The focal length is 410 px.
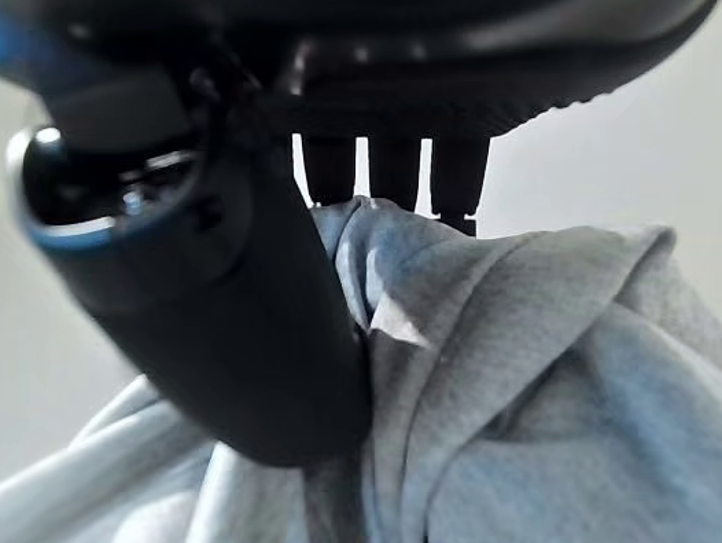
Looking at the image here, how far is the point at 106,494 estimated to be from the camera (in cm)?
8.0

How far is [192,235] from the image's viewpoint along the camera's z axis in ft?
0.161

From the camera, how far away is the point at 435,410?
2.89 inches

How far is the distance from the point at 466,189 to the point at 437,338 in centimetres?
6.0

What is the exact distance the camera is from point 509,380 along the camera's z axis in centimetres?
7.3

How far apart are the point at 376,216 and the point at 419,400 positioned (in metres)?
0.048

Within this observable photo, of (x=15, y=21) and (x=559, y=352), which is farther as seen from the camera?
(x=559, y=352)

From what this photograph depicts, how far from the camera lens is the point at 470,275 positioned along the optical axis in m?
0.084

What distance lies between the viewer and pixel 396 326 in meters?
0.083

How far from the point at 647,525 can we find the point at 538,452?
0.017 m

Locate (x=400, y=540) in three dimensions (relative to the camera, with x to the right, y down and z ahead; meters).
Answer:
(0.006, 0.044, 0.068)

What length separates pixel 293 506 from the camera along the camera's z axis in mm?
72

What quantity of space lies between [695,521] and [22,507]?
0.112m

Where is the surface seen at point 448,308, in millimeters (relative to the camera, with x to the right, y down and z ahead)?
(17, 7, 82)

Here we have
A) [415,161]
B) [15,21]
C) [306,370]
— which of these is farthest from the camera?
[415,161]

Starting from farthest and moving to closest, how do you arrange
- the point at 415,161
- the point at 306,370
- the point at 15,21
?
the point at 415,161
the point at 306,370
the point at 15,21

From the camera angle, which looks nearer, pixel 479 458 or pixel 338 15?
pixel 338 15

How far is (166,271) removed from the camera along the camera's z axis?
0.165 ft

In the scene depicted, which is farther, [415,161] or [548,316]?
[415,161]

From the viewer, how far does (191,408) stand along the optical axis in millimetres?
65

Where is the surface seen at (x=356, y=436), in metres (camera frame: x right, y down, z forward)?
(-0.001, 0.030, 0.076)

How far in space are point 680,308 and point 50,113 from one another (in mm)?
109

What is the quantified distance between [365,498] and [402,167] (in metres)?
0.090
